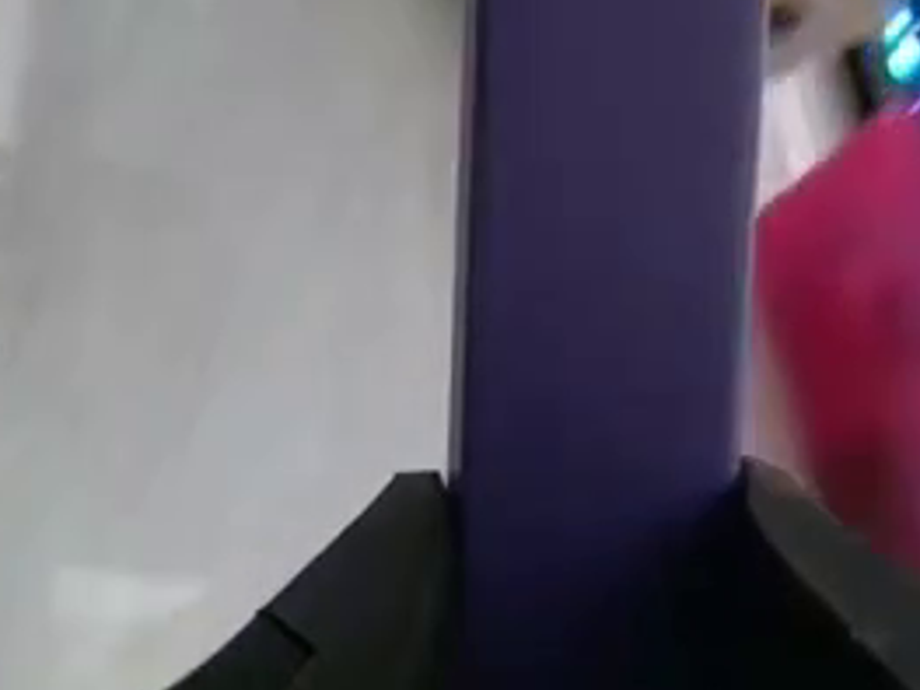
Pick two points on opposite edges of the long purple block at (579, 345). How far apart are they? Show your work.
Physical size ≈ 2.4 cm
Edge pixels: (460, 340), (743, 353)
Apparent size = √((743 − 460)² + (353 − 340)²) = 283 px
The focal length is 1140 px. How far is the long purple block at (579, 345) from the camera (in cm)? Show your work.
Depth = focal length × physical size / apparent size = 1140 × 2.4 / 283 = 9.7 cm
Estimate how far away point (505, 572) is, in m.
0.10
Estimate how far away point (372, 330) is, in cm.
27.7
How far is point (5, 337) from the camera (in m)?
0.21
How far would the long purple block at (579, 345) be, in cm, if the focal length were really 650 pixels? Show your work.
Depth = focal length × physical size / apparent size = 650 × 2.4 / 283 = 5.5 cm
